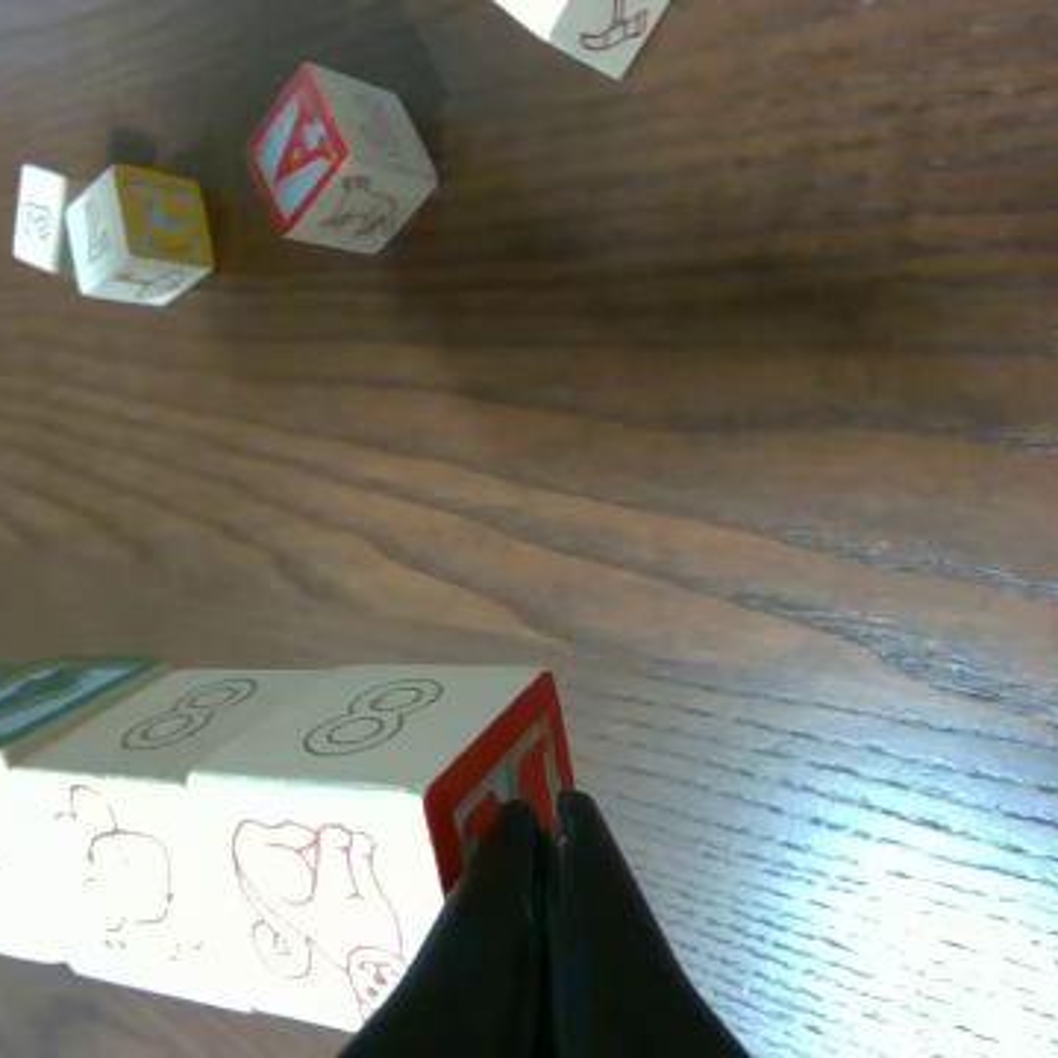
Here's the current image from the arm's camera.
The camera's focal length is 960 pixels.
Would the white block seen at (342, 166) go between two walls 6 cm apart? Reply YES or NO.
YES
